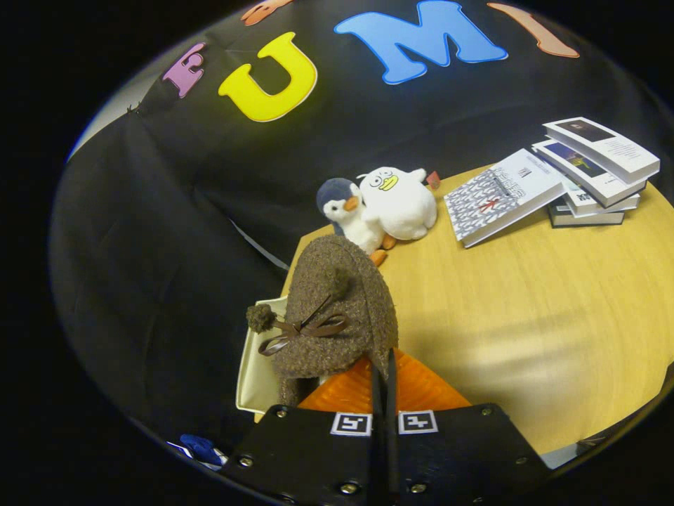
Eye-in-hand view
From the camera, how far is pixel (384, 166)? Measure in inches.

24.9 in

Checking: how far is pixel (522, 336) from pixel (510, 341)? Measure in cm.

2.2 cm

